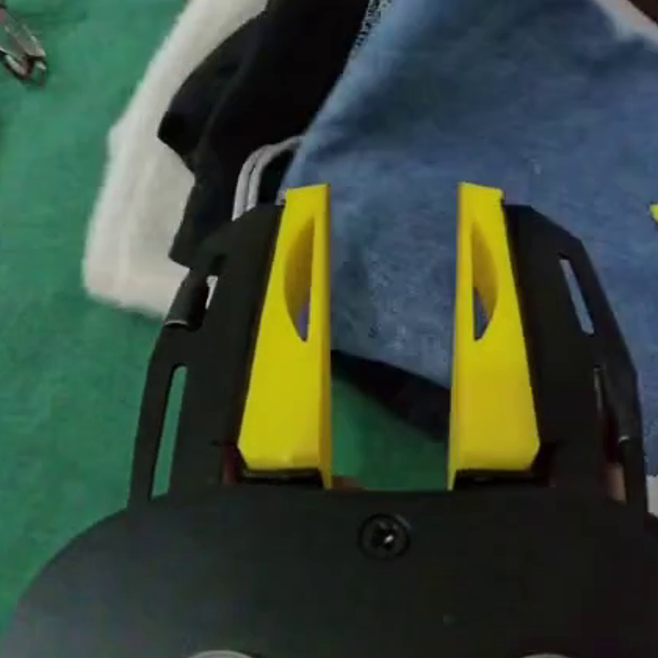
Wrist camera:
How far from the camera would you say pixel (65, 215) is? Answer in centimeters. 30.5 cm
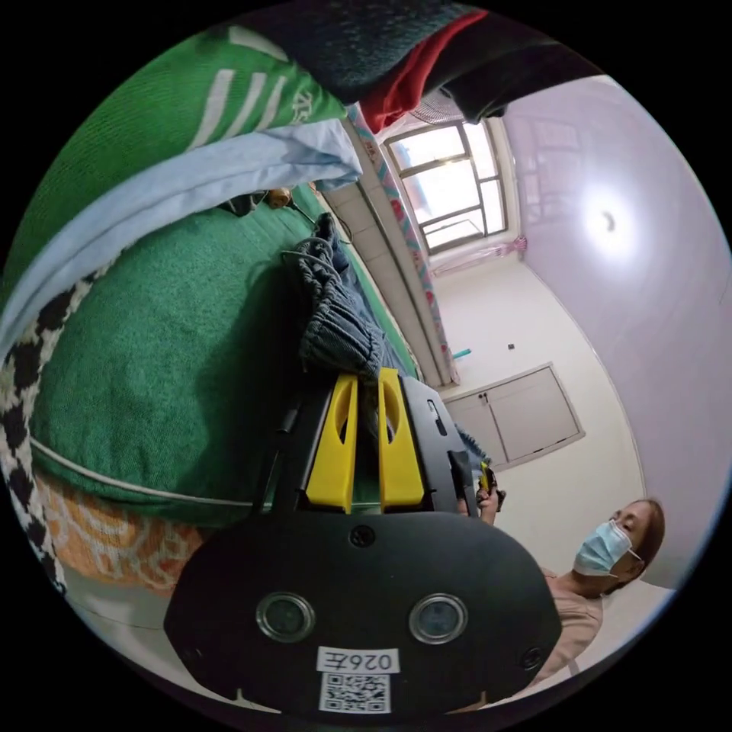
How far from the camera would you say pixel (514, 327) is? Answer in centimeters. 290.4 cm
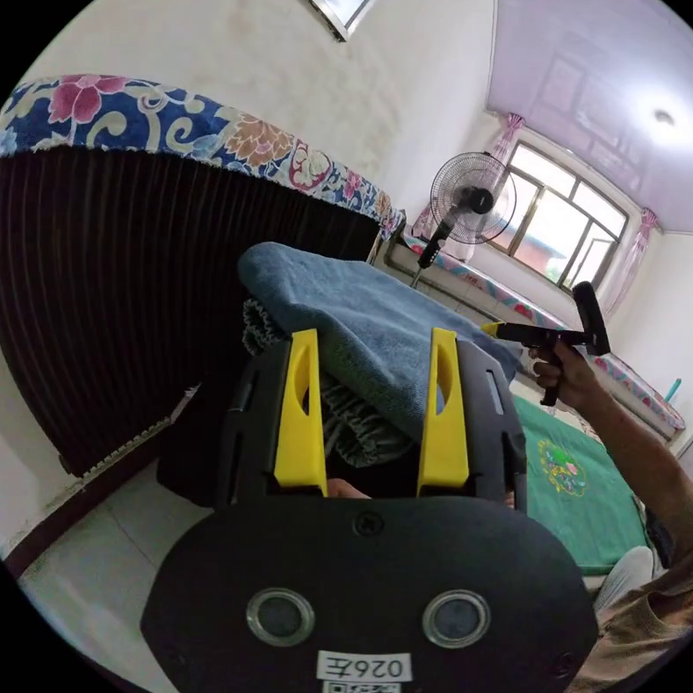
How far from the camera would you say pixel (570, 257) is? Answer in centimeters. 245.3 cm
